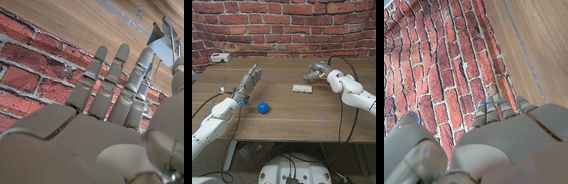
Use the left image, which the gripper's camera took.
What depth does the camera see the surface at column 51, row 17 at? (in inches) I'd say 13.3 in.
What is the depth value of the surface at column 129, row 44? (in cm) Roughly 27.8 cm from the viewpoint.
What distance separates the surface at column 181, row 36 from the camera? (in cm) It's roughly 17.6 cm from the lens.
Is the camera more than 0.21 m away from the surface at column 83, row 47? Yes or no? yes
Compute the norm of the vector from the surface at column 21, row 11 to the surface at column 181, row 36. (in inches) 16.5 in
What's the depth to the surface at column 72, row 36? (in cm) The surface at column 72, row 36 sits about 38.4 cm away.
